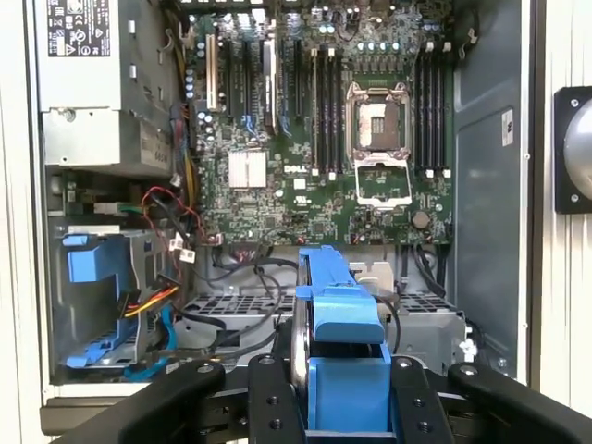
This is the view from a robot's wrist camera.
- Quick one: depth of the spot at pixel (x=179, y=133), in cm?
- 36.5 cm
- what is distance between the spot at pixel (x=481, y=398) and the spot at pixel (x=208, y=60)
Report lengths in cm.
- 42.9 cm
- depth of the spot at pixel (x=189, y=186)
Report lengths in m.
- 0.375 m
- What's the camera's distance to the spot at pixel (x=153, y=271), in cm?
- 35.2 cm
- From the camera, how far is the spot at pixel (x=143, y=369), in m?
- 0.310 m
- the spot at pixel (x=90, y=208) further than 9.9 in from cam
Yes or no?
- Yes
